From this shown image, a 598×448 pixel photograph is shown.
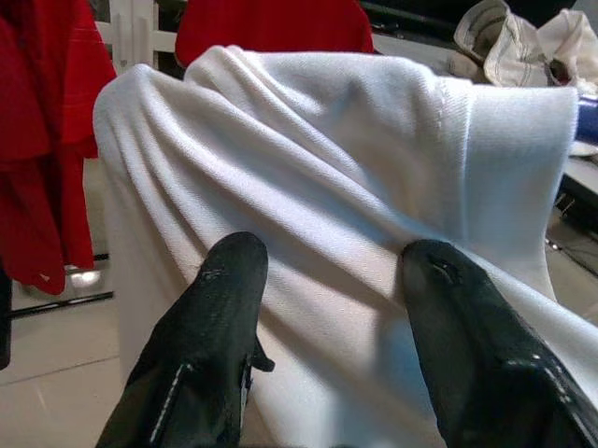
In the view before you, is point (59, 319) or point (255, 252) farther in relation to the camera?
point (59, 319)

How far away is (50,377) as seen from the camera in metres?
0.821

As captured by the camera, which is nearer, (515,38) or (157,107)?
(157,107)

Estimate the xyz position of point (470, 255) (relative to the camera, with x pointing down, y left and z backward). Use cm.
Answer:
(0.8, -4.4, -9.8)

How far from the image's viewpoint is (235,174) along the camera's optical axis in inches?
4.41

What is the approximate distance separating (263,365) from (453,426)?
0.046m

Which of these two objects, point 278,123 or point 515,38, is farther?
point 515,38

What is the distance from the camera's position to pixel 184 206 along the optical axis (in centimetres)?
11.5

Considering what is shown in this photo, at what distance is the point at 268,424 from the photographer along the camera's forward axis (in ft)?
0.296

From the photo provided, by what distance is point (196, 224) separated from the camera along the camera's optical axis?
11.3 centimetres

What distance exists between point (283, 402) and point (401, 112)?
0.256 feet

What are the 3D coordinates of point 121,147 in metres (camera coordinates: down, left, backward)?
(-0.027, 0.062, -0.128)

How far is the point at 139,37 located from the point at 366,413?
4.479ft

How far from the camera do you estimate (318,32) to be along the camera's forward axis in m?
0.814

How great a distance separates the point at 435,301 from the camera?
0.252 ft

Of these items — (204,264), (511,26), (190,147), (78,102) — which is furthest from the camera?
(511,26)

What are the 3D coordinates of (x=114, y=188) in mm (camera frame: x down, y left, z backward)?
(-13, 66, -132)

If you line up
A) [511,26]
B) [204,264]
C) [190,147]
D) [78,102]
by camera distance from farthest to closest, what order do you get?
[511,26], [78,102], [190,147], [204,264]

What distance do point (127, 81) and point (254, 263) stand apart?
0.089m

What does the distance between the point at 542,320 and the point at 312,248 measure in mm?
58

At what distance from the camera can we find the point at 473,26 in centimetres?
86.1

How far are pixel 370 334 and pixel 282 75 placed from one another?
78mm

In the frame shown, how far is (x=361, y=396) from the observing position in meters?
0.095
